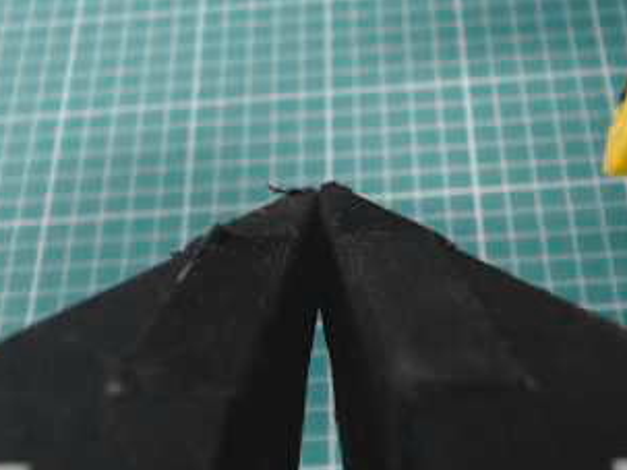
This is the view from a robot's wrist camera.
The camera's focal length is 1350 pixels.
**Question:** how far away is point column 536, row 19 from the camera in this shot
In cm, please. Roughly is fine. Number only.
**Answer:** 48

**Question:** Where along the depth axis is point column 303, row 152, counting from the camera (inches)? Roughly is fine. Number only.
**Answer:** 18

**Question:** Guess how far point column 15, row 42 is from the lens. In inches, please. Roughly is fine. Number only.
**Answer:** 20

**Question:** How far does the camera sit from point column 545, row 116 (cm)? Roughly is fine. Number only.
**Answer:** 46

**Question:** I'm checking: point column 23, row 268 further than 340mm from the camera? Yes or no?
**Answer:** Yes

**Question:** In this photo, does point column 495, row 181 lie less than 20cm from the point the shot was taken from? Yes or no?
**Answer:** No

